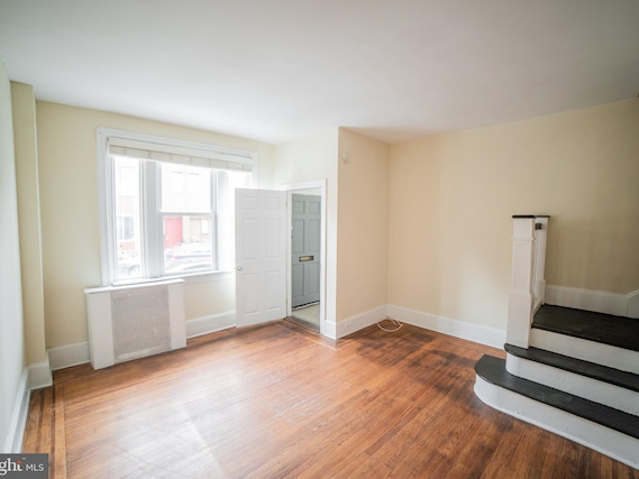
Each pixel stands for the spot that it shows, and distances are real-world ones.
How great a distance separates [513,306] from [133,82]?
3.95m

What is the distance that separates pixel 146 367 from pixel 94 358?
513mm

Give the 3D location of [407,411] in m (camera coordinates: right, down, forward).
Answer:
(0.74, 1.43, 2.35)

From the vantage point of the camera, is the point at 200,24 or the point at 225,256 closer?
the point at 200,24

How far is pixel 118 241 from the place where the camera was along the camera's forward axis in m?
3.49

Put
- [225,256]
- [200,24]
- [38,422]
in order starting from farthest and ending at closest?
[225,256] > [38,422] > [200,24]

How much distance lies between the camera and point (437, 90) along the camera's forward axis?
2.53 metres

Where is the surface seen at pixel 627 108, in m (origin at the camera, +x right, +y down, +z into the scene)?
(2.97, -1.27, 2.63)

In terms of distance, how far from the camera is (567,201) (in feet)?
9.78

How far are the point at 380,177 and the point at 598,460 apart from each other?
141 inches

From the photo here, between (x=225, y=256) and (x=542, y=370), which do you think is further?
(x=225, y=256)

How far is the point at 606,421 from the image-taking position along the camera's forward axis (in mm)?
1889

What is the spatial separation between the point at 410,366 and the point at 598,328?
1719 millimetres

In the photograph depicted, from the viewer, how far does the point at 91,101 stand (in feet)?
9.84

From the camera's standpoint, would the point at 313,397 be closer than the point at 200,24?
No

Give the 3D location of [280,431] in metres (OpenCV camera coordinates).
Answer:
(-0.29, 1.44, 2.14)

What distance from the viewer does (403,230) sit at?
4.35 m

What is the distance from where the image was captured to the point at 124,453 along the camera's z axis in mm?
1974

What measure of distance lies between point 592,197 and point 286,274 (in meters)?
3.91

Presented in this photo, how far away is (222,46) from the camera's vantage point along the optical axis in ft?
6.50

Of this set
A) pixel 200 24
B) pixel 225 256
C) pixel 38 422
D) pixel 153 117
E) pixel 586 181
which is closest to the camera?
pixel 200 24

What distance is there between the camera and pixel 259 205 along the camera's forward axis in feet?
13.9

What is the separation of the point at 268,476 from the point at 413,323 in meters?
3.05
